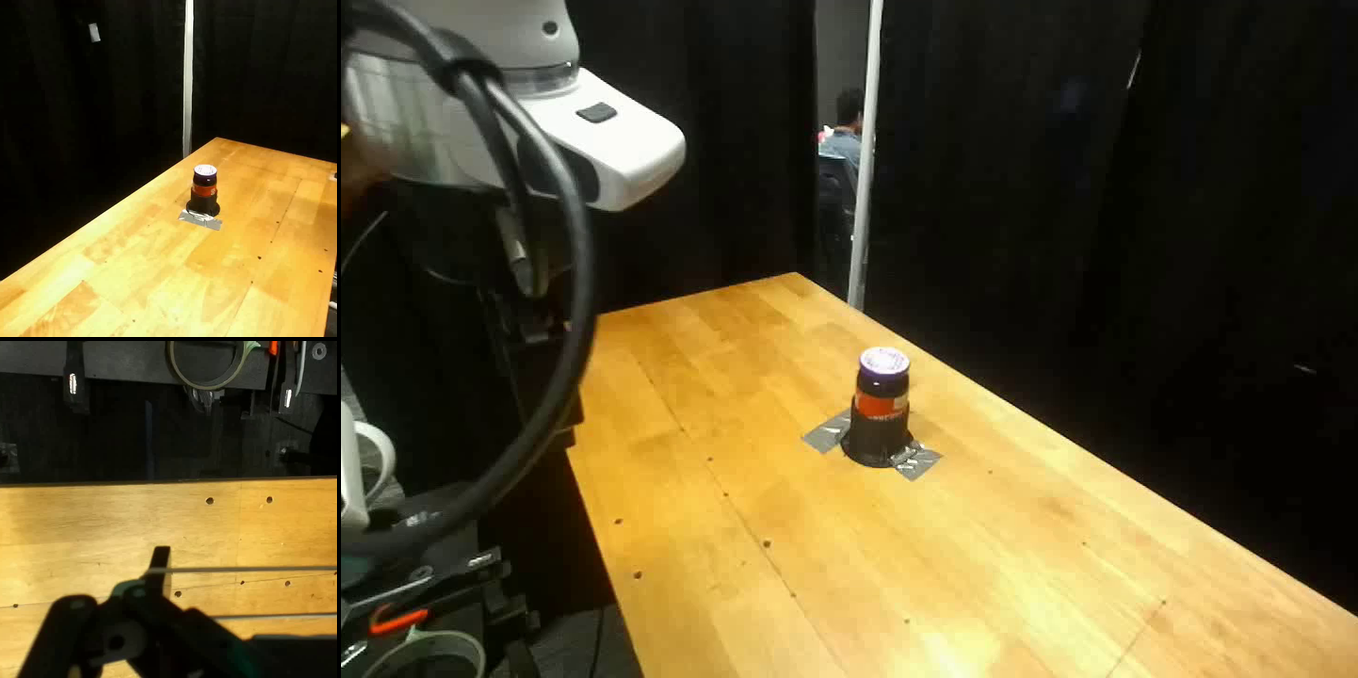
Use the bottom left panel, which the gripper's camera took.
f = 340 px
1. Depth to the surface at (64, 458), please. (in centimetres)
120.9
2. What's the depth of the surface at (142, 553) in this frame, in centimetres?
43.1
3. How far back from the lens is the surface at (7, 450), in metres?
1.181
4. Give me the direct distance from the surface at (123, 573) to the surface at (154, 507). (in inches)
3.7
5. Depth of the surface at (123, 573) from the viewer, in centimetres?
43.5
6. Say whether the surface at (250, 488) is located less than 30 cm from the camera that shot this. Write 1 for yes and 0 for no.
0
